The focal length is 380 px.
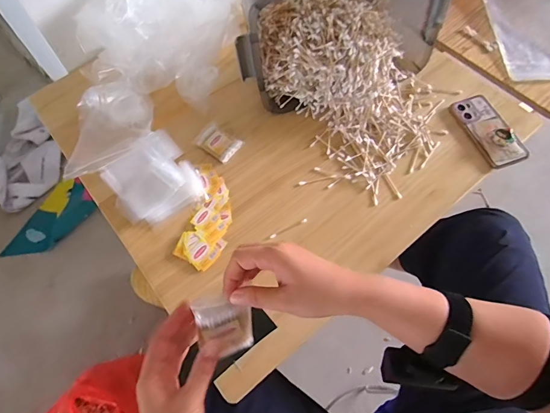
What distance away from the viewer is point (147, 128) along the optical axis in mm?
695

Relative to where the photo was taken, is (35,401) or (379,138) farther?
(35,401)

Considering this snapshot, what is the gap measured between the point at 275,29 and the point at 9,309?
3.790 ft

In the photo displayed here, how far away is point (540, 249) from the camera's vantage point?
125.6 centimetres

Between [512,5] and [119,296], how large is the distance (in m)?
1.384

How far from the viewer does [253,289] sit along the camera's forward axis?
1.223 ft

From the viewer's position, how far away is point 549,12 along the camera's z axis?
930 millimetres

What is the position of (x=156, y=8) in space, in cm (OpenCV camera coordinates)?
(-24.2, -40.3, 76.2)

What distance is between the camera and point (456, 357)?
34.8cm

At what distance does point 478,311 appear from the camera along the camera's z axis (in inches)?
14.01

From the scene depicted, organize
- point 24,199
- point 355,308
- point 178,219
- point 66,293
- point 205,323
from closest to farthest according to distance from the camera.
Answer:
point 355,308 → point 205,323 → point 178,219 → point 66,293 → point 24,199

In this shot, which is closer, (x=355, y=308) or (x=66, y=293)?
(x=355, y=308)

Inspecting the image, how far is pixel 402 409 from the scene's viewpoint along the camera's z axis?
0.574 meters

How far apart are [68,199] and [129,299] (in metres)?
0.447

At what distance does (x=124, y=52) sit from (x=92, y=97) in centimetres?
12.0

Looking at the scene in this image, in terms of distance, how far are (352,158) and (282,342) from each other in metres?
0.364

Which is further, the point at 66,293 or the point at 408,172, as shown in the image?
the point at 66,293

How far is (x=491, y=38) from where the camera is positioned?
2.890 ft

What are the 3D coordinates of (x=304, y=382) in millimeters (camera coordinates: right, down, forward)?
(81, 478, 1049)

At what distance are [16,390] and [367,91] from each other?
121.9cm

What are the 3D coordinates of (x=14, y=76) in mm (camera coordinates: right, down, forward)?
(-1116, -557, 1618)

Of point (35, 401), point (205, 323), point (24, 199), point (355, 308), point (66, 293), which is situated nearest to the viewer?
point (355, 308)

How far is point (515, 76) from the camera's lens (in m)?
0.836
